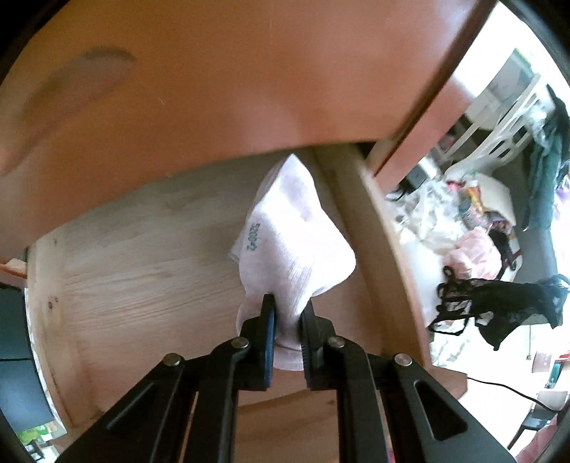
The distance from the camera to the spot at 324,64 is 7 cm.
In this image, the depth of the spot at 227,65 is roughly 6 cm.
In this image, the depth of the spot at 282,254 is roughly 11 cm.
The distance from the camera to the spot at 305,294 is 10 cm.
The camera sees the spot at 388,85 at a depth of 9 cm.
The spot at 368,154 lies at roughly 16 cm from the camera.
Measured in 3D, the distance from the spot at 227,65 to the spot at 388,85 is 9 cm.
